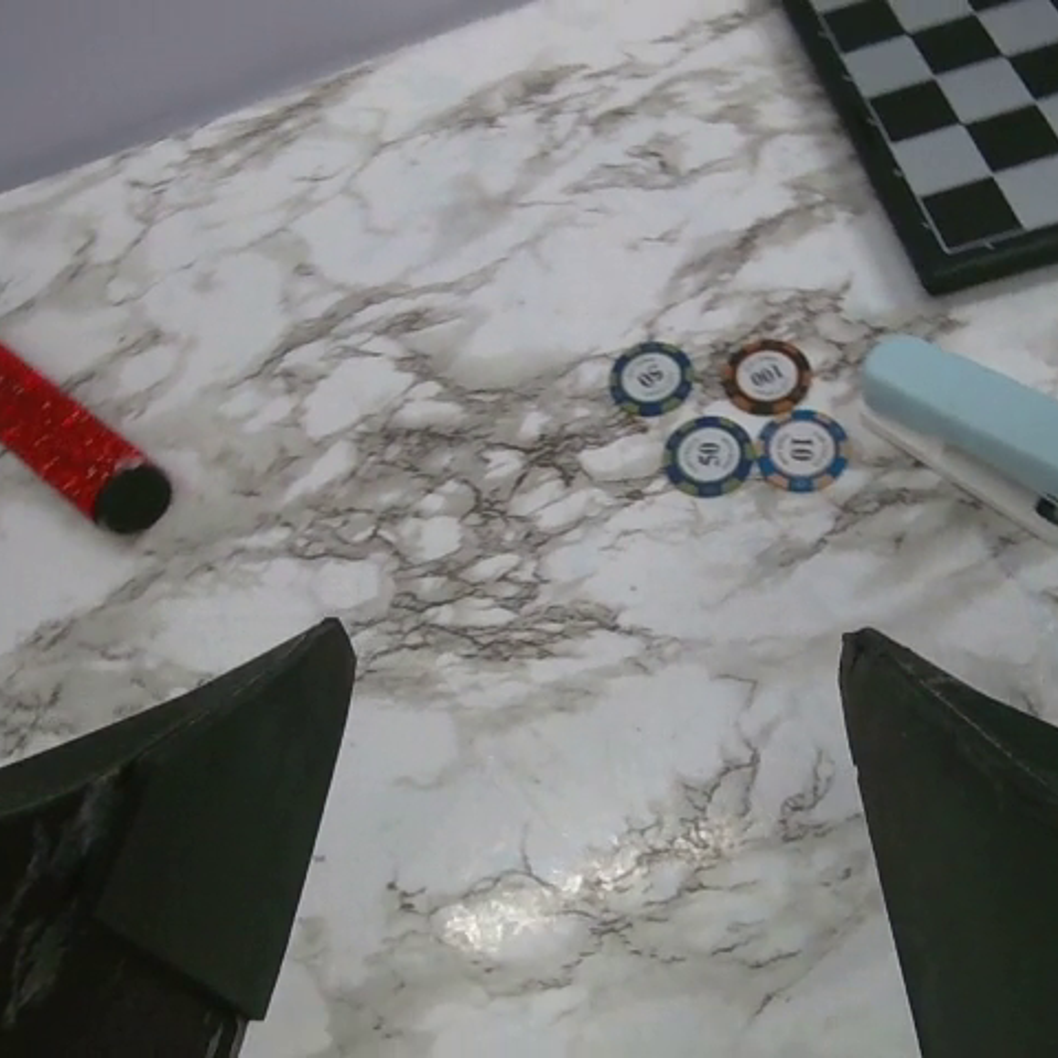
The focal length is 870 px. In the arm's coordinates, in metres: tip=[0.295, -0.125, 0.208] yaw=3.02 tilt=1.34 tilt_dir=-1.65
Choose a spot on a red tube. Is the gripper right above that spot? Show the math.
Red tube: pixel (111, 483)
Spot straight below the gripper: (697, 819)
Error right in the picture ~ -0.258 m
Error up in the picture ~ 0.146 m
Picture right, in the arm's axes = (cos(yaw), sin(yaw)) = (cos(3.02), sin(3.02)) = (-0.993, 0.121)
Picture up, in the arm's axes = (-sin(yaw), cos(yaw)) = (-0.121, -0.993)
Move = error right * picture right + error up * picture up = -0.258 * (-0.993, 0.121) + 0.146 * (-0.121, -0.993) = (0.239, -0.176) m
New position = tip + move = (0.295, -0.125) + (0.239, -0.176) = (0.534, -0.301) m
Distance to move = sqrt(0.239**2 + (-0.176)**2) = 0.297 m
Lined up (within 0.02 m)? 0.297 >= 0.02, so no
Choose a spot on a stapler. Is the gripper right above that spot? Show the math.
Stapler: pixel (1028, 452)
Spot straight below the gripper: (697, 819)
Error right in the picture ~ 0.127 m
Error up in the picture ~ 0.115 m
Picture right, in the arm's axes = (cos(yaw), sin(yaw)) = (cos(3.02), sin(3.02)) = (-0.993, 0.121)
Picture up, in the arm's axes = (-sin(yaw), cos(yaw)) = (-0.121, -0.993)
Move = error right * picture right + error up * picture up = 0.127 * (-0.993, 0.121) + 0.115 * (-0.121, -0.993) = (-0.140, -0.099) m
New position = tip + move = (0.295, -0.125) + (-0.140, -0.099) = (0.155, -0.224) m
Distance to move = sqrt((-0.140)**2 + (-0.099)**2) = 0.171 m
Lined up (within 0.02 m)? 0.171 >= 0.02, so no
